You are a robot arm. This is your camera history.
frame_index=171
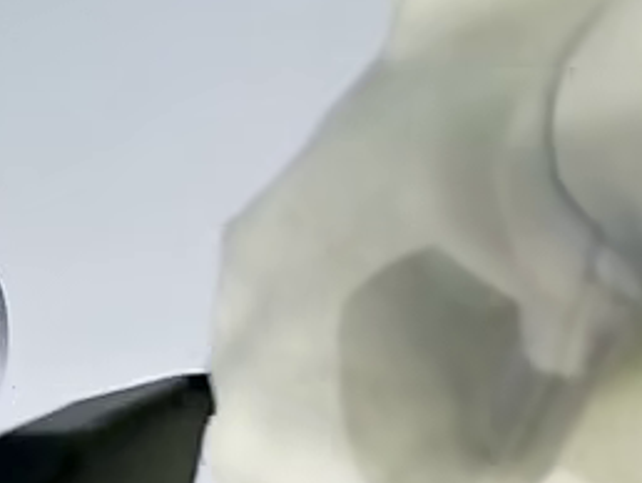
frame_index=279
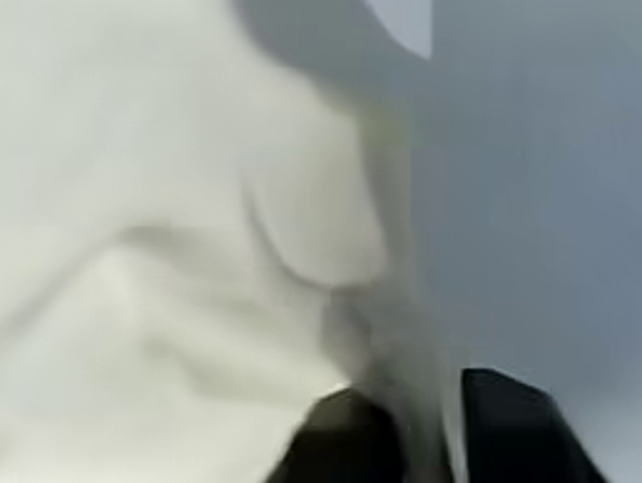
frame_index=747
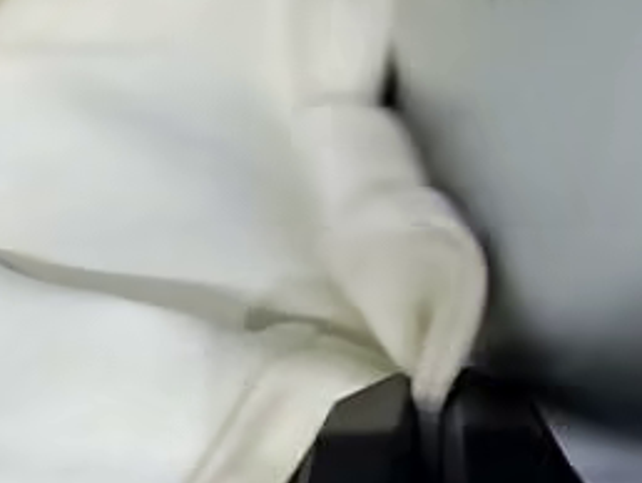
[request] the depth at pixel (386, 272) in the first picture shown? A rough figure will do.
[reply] around 100 mm
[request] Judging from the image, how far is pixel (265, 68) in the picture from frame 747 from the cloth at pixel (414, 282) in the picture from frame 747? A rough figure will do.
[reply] around 60 mm
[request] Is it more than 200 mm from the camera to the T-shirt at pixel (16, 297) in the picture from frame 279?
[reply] no
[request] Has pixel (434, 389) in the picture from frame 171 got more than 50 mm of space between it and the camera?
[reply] yes
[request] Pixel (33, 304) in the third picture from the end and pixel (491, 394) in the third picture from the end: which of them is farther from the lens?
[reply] pixel (33, 304) in the third picture from the end
